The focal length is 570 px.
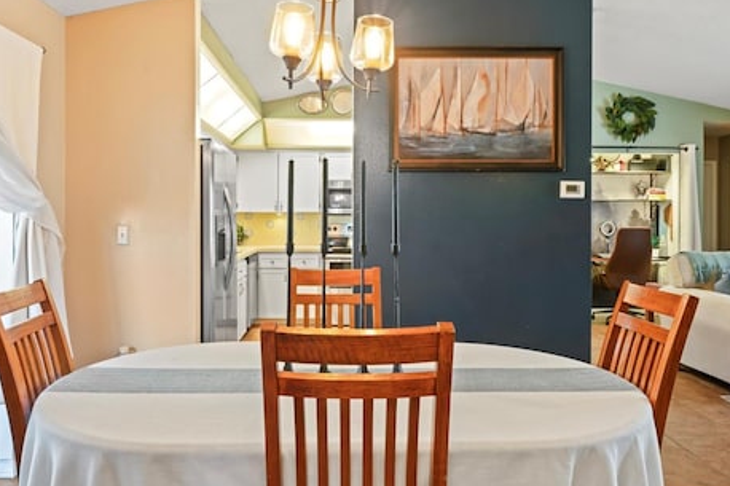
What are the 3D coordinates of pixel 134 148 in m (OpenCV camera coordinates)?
(-1.26, -0.51, 3.05)

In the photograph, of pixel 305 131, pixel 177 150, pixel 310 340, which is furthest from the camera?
pixel 305 131

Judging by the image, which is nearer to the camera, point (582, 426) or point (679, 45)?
point (582, 426)

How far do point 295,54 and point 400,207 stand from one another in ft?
5.34

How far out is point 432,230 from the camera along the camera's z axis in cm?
337

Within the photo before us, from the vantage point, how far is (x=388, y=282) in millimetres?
3385

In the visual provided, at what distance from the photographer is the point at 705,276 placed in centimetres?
437

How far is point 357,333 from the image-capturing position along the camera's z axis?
3.54 ft

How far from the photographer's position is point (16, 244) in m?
2.62

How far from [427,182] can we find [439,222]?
245 millimetres

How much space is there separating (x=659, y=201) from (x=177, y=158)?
21.4 ft

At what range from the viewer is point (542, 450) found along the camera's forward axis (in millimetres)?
1238

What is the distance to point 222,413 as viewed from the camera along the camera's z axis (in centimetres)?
139

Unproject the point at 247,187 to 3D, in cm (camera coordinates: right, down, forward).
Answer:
(-135, -64, 646)

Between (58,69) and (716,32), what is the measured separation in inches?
204

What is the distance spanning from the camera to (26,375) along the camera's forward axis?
157cm

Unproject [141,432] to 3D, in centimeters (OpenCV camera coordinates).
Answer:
(-50, 42, 126)

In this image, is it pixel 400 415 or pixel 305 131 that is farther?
pixel 305 131

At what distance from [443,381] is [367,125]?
2.48m

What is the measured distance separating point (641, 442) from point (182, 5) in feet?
9.72

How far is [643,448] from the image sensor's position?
52.4 inches

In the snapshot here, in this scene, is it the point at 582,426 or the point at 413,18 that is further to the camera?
the point at 413,18

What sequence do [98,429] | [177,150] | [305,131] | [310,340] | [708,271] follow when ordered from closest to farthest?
[310,340]
[98,429]
[177,150]
[708,271]
[305,131]
